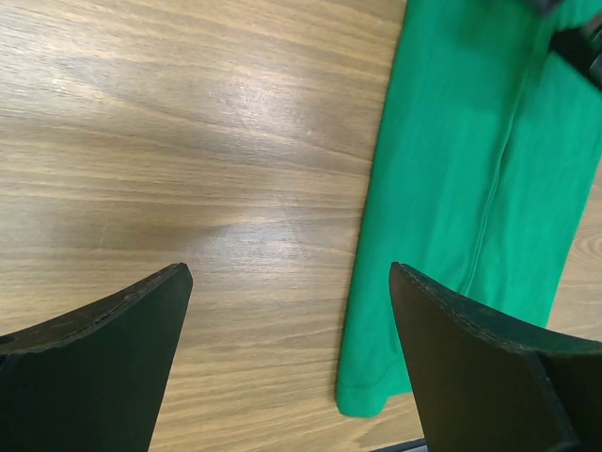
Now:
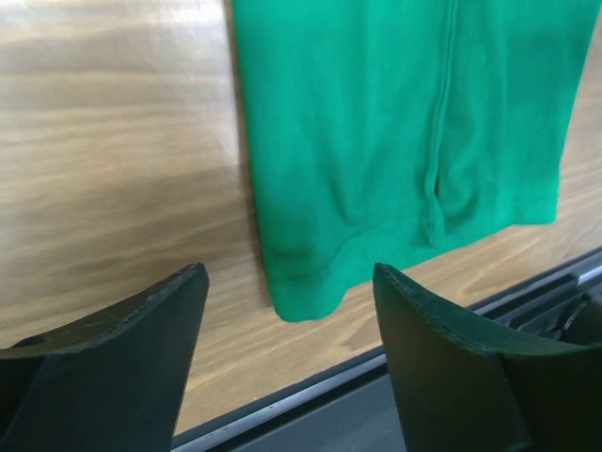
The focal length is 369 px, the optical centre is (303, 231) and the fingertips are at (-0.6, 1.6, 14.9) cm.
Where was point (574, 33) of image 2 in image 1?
[558, 246]
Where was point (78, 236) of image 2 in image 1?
[222, 329]
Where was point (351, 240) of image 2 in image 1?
[395, 365]
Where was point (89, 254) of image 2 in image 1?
[223, 341]
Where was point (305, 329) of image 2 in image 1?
[333, 421]
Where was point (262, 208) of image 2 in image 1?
[350, 331]
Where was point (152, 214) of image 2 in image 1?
[268, 322]
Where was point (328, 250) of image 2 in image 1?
[381, 369]
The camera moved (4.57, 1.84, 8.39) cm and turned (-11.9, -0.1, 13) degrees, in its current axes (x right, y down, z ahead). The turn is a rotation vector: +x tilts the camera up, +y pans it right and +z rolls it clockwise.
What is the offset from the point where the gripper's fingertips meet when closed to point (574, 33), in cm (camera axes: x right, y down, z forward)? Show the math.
Match in image 1: (558, 246)
Lens distortion: small
Without the rotation = (558, 246) rotated by (11.9, 0.1, -13) degrees = (555, 109)
Parallax in y = 109 - 33 = 76 px
Pixels from centre = 109 - 231 = -122 px
Depth = (focal length * move down - pixels from centre * move ahead) / parallax = (369 * 1.84 - (-122) * 8.39) / 76 = (678.96 - (-1023.58)) / 76 = 1702.54 / 76 = 22.4 cm
Right of the camera: about 16.6 cm
Down from the camera: about -12.1 cm
From the fingertips = (right, down, depth) - fingertips = (16.6, -12.1, 22.4) - (-0.6, 1.6, 14.9) = (17.2, -13.7, 7.5) cm
Would closing now pinch that exact spot? no
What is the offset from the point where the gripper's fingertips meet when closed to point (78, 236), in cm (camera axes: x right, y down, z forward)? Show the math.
Match in image 1: (222, 329)
Lens distortion: small
Without the rotation = (222, 329) rotated by (11.9, 0.1, -13) degrees = (240, 266)
Parallax in x = 240 - 78 = 162 px
Pixels from centre = 240 - 303 = -63 px
Depth = (focal length * move right - pixels from centre * move ahead) / parallax = (369 * 4.57 - (-63) * 8.39) / 162 = (1686.33 - (-528.57)) / 162 = 2214.9 / 162 = 13.7 cm
Right of the camera = (x - centre x) * depth / focal length = (78 - 303) * 13.7 / 369 = -8.4 cm
Down from the camera = (y - centre y) * depth / focal length = (236 - 231) * 13.7 / 369 = 0.2 cm
From the fingertips = (right, down, depth) - fingertips = (-8.4, 0.2, 13.7) - (-0.6, 1.6, 14.9) = (-7.8, -1.4, -1.2) cm
Would closing now pinch that exact spot? no
